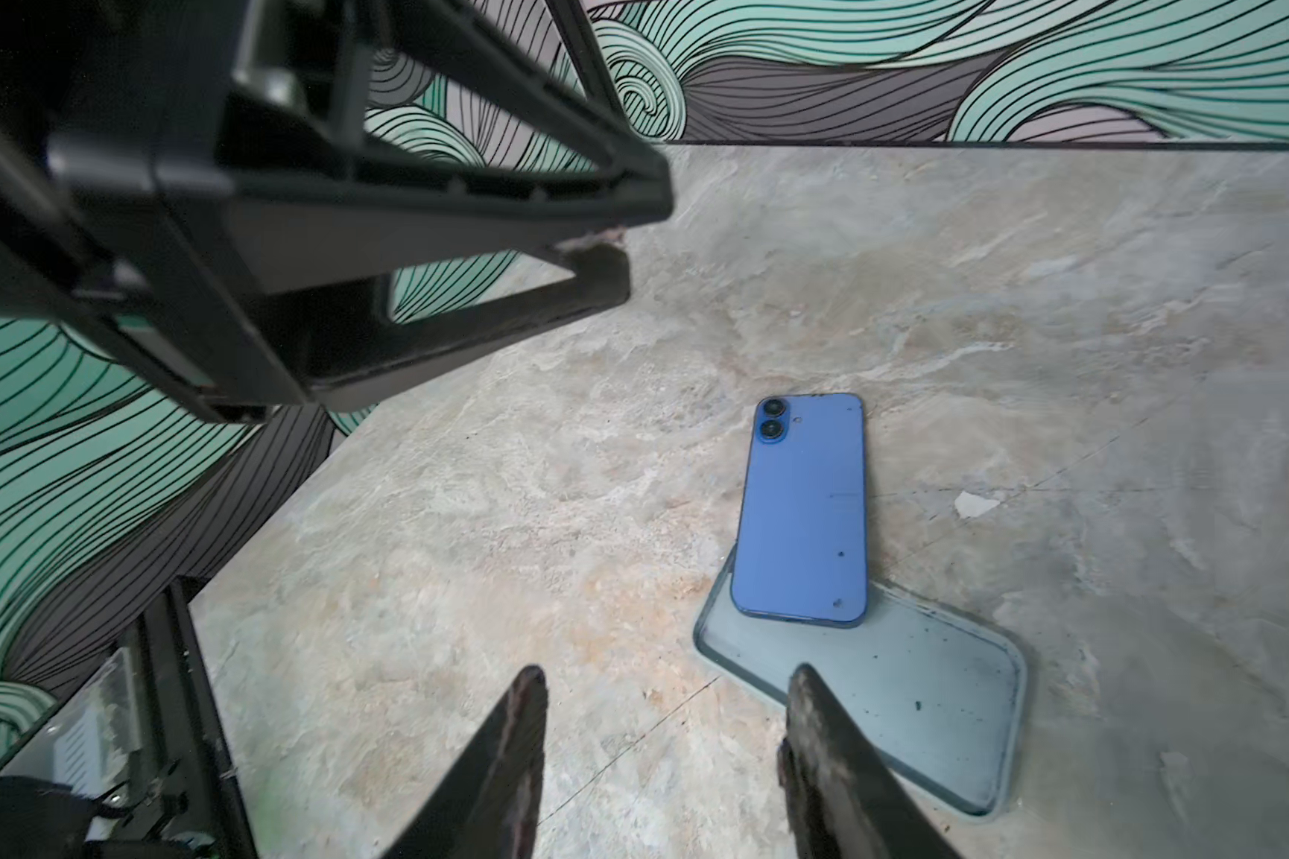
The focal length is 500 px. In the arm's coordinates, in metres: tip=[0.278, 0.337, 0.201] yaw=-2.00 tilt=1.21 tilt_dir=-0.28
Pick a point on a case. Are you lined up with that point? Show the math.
Case: pixel (910, 699)
Spot straight below the gripper: (811, 798)
Offset right in the picture ≈ 0.054 m
Offset up in the picture ≈ 0.033 m
Picture right, in the arm's axes = (cos(yaw), sin(yaw)) = (cos(-2.00), sin(-2.00)) = (-0.416, -0.909)
Picture up, in the arm's axes = (-sin(yaw), cos(yaw)) = (0.909, -0.416)
Move = offset right · picture right + offset up · picture up = 0.054 · (-0.416, -0.909) + 0.033 · (0.909, -0.416) = (0.008, -0.063) m
Target = tip + move = (0.278, 0.337) + (0.008, -0.063) = (0.286, 0.274) m
Distance to move = √(0.008² + (-0.063)²) = 0.064 m
Lined up (within 0.02 m)? 0.064 ≥ 0.02, so no
